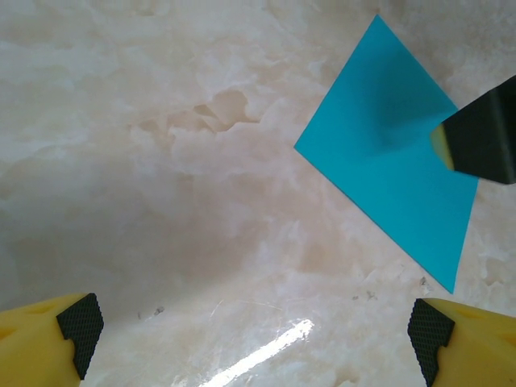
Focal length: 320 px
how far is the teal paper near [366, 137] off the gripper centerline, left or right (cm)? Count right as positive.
9.4
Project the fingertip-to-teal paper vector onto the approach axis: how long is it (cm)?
19.5
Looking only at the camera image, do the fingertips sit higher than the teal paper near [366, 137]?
no
